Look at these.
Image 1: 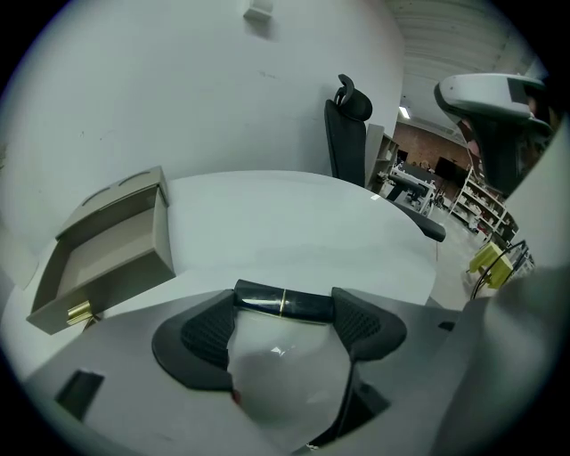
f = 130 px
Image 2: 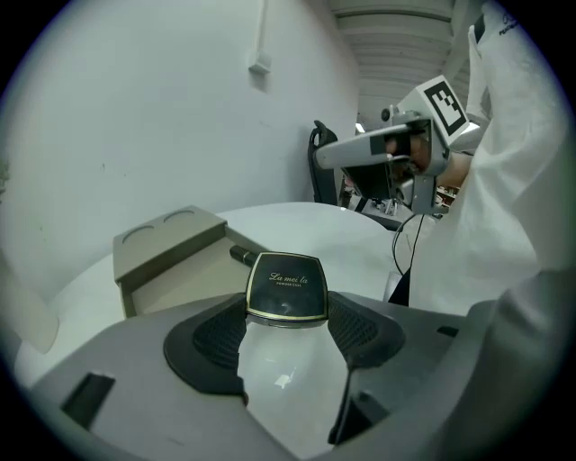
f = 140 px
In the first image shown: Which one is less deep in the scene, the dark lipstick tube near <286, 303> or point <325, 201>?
Pretty sure it's the dark lipstick tube near <286, 303>.

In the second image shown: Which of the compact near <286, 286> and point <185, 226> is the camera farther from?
point <185, 226>

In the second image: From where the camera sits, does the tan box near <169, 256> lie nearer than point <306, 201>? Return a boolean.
True

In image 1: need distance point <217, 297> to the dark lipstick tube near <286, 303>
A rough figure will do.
About 43 mm, straight-line.

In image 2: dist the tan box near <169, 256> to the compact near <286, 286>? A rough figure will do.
Best guess: 235 mm.

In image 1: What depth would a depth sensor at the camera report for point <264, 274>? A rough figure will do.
About 126 mm from the camera.

